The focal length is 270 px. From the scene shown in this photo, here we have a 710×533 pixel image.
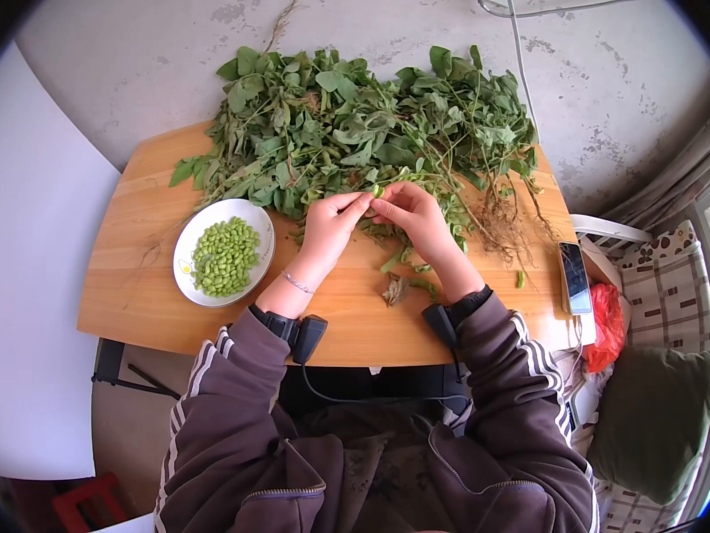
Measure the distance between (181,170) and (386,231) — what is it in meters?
0.501

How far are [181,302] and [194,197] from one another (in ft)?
0.782

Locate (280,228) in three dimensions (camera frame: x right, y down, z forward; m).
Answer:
(-0.130, -0.067, 0.465)

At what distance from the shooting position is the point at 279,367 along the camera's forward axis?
34.5cm

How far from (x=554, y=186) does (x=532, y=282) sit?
0.296 m

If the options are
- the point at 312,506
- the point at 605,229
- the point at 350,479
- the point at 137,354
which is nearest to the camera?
the point at 312,506

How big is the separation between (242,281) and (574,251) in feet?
2.086

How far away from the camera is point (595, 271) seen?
26.68 inches

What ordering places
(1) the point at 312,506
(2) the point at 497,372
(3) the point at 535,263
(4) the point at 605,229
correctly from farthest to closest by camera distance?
(4) the point at 605,229
(3) the point at 535,263
(2) the point at 497,372
(1) the point at 312,506

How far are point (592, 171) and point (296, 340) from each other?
1144 millimetres

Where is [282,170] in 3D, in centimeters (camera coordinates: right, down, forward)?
(-13.3, -17.7, 46.9)

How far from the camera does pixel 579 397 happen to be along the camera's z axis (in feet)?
1.907

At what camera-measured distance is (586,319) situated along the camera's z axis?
1.247 ft

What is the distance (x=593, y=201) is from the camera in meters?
0.841

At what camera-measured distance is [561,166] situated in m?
0.718

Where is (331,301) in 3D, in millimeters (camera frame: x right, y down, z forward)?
(-38, 57, 436)

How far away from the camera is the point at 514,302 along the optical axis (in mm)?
421

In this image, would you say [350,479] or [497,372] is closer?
[350,479]

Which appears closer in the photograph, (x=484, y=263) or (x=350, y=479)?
(x=350, y=479)

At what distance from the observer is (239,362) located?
317 mm

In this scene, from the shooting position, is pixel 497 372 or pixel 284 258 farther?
pixel 284 258

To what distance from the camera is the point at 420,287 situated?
0.423 m

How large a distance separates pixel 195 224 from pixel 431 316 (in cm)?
44.6
